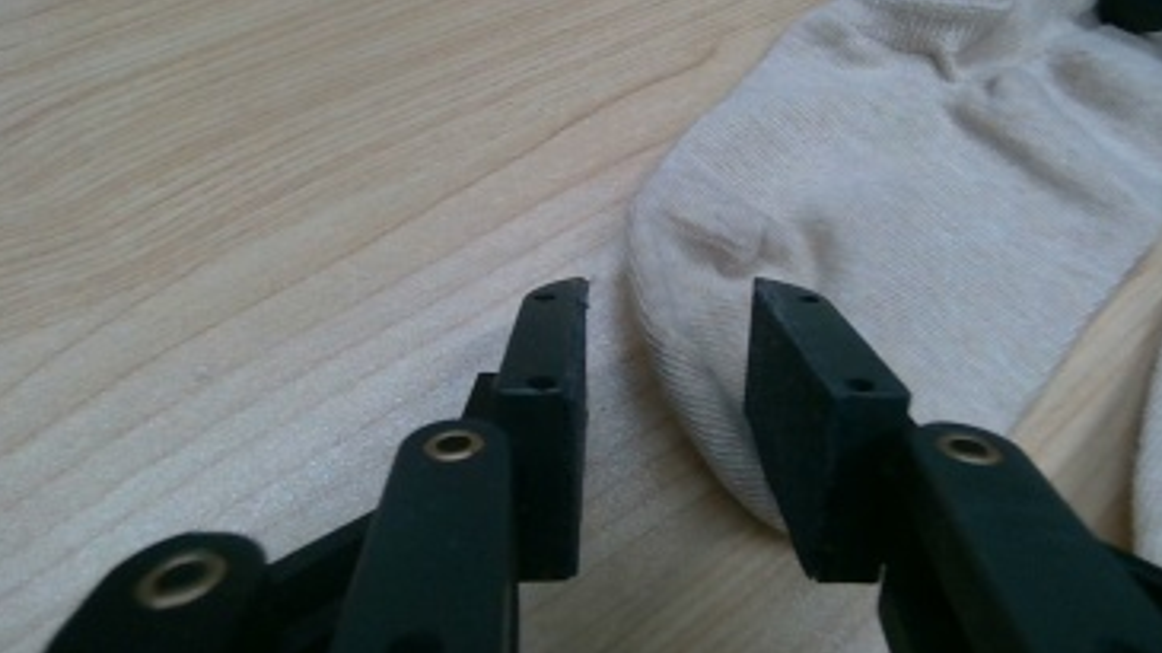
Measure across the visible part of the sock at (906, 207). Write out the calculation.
Actual size ≈ 8.3 cm
Endpoints: (762, 63), (1059, 360)
Size in pixels = √((1059 − 762)² + (360 − 63)²) = 420 px
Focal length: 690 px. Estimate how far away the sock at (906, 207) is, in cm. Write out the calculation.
Depth = focal length × actual size / size in pixels = 690 × 8.3 / 420 = 13.6 cm
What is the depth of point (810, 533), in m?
0.075
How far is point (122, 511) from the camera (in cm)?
10.0
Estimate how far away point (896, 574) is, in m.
0.068
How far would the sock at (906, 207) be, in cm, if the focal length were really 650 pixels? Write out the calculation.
Depth = focal length × actual size / size in pixels = 650 × 8.3 / 420 = 12.8 cm
